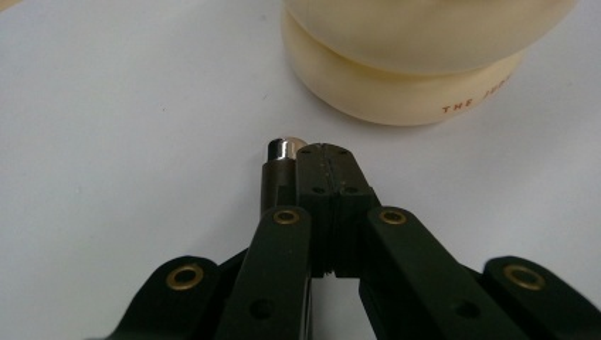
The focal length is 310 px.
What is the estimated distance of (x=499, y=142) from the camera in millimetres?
127

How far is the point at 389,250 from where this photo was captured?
0.206 feet

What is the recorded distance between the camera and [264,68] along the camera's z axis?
5.95 inches

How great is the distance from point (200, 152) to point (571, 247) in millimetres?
148

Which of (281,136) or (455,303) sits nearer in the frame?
(455,303)

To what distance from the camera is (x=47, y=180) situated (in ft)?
0.441

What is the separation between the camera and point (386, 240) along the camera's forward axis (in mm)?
66

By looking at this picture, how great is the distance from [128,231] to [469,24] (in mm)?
136

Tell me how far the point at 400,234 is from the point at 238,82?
11.2 centimetres

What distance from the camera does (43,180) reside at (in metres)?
0.135

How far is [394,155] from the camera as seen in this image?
0.418 ft

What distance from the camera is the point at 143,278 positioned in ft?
0.377

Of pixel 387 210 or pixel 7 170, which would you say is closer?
pixel 387 210

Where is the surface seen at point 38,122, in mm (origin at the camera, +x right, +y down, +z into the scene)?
(-127, -23, 148)

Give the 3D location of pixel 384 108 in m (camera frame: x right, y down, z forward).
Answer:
(0.031, -0.023, 0.115)

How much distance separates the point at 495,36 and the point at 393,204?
0.211 feet
